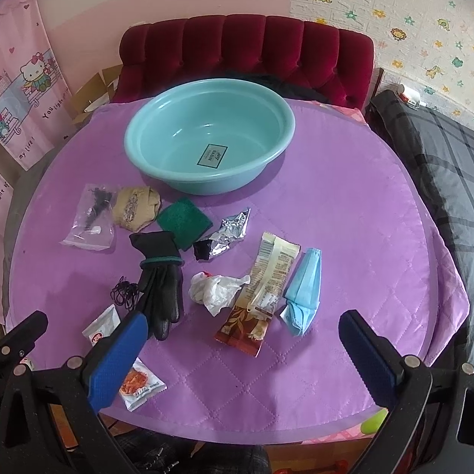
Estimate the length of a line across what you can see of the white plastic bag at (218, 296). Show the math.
Real size ~ 4.7 cm
Endpoints: (217, 313), (220, 275)
Size in pixels = sqrt((220 - 217)**2 + (313 - 275)**2) = 38 px
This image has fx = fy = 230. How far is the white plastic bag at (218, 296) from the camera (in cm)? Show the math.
Depth = focal length * real size / size in pixels = 230 * 4.7 / 38 = 28.4 cm
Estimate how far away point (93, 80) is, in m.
0.886
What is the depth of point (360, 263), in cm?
31.6
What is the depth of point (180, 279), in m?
0.301
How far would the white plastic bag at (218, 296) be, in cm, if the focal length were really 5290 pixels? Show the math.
Depth = focal length * real size / size in pixels = 5290 * 4.7 / 38 = 654.3 cm
